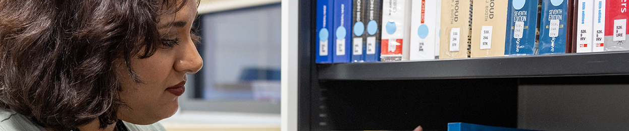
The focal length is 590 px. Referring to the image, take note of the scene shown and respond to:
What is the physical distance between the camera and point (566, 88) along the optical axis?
110 cm

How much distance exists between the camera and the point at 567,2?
0.67 meters

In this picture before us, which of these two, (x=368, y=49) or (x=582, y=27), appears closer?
(x=582, y=27)

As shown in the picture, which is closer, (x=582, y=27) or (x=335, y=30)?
(x=582, y=27)

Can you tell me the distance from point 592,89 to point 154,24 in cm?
78

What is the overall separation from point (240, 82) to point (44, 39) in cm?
179

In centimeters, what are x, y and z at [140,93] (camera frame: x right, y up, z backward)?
(-23, -4, -80)

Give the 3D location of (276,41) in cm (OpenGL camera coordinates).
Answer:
(-15, 10, -233)

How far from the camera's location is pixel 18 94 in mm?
759

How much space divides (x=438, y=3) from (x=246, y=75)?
1753mm

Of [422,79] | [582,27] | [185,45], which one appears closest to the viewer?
[582,27]

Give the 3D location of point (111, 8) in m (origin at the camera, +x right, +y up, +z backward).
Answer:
(-0.25, 0.07, -0.73)

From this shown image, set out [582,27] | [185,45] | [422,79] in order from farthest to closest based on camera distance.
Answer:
[422,79] > [185,45] > [582,27]

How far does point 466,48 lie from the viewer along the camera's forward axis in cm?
76

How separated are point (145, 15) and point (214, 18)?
1876 millimetres

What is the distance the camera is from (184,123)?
7.66 ft

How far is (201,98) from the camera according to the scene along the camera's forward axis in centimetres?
271

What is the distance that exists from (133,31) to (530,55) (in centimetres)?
48

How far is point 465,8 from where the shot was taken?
76 centimetres

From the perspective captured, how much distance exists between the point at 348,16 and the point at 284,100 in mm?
161

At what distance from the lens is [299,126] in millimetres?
904

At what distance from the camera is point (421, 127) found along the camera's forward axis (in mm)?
974

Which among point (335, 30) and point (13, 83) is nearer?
point (13, 83)
